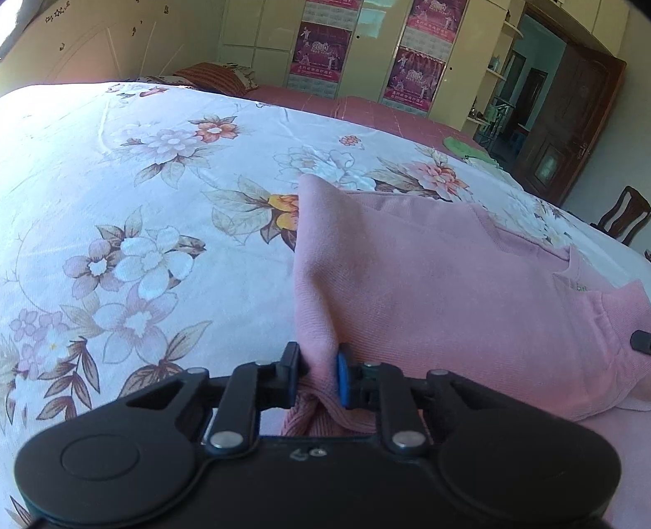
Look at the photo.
I want the one farther from the camera, point (x=476, y=230) or point (x=164, y=255). Answer: Point (x=476, y=230).
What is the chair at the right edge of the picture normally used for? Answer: It is normally used for sitting.
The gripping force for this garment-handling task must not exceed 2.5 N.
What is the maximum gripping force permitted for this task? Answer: The maximum permitted gripping force is 2.5 N.
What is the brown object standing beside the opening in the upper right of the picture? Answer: It is an open brown door.
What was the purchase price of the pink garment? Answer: The purchase price of the garment cannot be determined from the photo.
